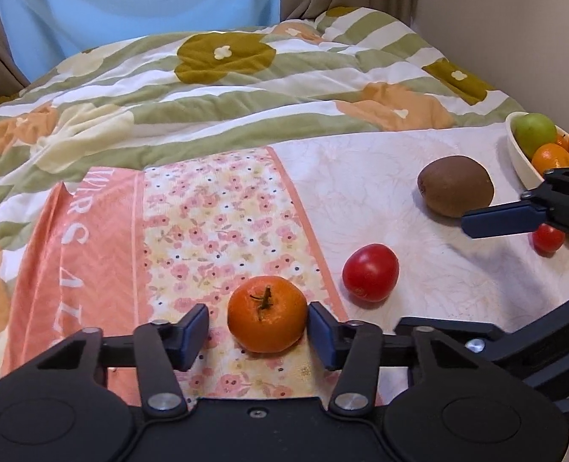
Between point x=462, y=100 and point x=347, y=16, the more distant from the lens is point x=347, y=16.
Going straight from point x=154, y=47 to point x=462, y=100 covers 88 centimetres.
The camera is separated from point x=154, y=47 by 77 centimetres.
